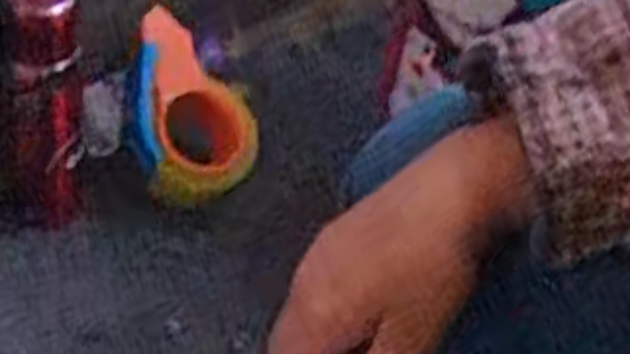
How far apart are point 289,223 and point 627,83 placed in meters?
0.704

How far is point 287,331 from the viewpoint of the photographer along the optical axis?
0.486m

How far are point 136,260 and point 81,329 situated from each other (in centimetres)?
7.8

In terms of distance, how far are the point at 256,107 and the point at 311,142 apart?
0.356 ft

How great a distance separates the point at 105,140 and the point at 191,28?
0.518 ft

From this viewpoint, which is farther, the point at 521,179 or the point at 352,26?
the point at 352,26

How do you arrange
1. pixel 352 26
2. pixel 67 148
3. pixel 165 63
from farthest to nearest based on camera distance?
pixel 352 26 → pixel 165 63 → pixel 67 148

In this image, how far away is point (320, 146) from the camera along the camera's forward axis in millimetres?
1262

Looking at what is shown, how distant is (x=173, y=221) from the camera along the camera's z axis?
1.025 metres

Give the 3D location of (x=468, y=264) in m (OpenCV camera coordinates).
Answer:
(0.061, 0.035, 0.452)

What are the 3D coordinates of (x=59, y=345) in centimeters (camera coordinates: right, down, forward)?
(-22.1, 14.6, 95.0)

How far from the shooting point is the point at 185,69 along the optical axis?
40.85 inches

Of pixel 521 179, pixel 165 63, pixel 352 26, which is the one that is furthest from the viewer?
pixel 352 26

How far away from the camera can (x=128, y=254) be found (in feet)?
3.241

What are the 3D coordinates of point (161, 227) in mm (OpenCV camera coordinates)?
(-141, 46, 1018)

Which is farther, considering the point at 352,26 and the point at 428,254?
the point at 352,26

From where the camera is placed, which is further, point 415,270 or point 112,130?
point 112,130

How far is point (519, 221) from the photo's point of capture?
44.6cm

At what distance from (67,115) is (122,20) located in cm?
10.7

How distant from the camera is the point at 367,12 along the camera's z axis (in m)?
1.292

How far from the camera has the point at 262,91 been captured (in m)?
1.161

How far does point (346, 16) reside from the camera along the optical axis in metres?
1.244

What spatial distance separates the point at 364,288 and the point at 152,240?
0.573 m
